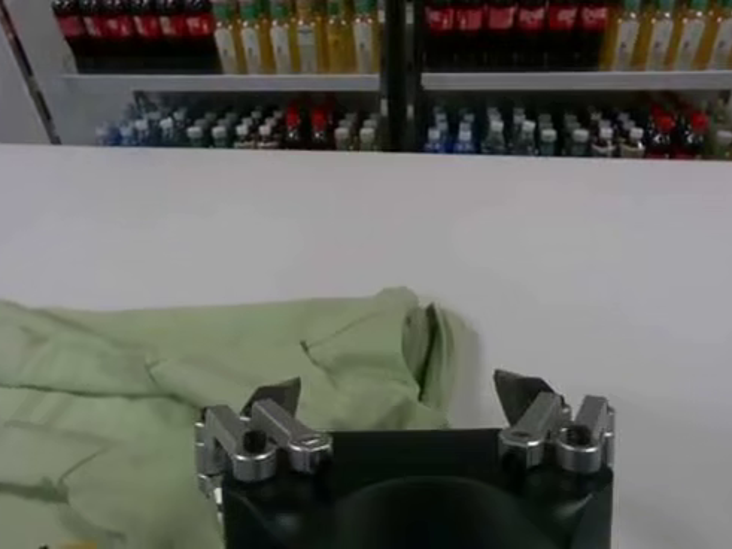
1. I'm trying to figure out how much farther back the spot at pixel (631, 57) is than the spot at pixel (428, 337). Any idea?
About 80.7 cm.
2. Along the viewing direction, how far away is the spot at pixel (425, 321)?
About 35.8 cm.
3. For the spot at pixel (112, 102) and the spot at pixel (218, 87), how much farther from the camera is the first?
About 26.1 cm.
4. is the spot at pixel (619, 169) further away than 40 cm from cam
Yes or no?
Yes.
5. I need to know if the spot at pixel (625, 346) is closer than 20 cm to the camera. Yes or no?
No.
